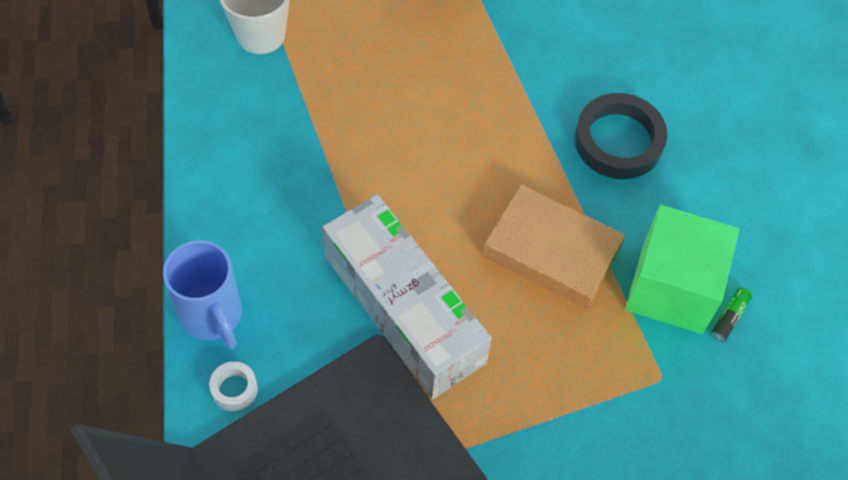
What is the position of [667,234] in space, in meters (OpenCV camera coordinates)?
(0.256, -0.006, 1.237)

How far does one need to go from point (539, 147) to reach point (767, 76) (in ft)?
1.003

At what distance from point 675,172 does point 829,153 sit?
0.189 m

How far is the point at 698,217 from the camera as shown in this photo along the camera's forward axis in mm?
1248

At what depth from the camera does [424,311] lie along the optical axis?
1.204 metres

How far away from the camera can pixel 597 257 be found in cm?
128.4

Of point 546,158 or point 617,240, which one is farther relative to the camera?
point 546,158

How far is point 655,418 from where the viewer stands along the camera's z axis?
123.3 cm

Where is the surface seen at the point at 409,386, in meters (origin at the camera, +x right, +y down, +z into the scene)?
(-0.015, 0.153, 1.229)

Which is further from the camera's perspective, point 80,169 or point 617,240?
point 80,169

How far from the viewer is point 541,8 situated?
148.5 cm

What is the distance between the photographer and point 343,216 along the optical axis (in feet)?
4.111

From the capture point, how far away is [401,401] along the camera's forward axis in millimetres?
1221

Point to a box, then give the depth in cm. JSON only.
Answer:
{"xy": [406, 296], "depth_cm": 121.1}

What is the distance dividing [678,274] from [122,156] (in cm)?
148.9

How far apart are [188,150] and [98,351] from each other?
0.947 metres

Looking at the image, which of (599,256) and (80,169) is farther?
(80,169)

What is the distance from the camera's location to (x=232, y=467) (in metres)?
1.183
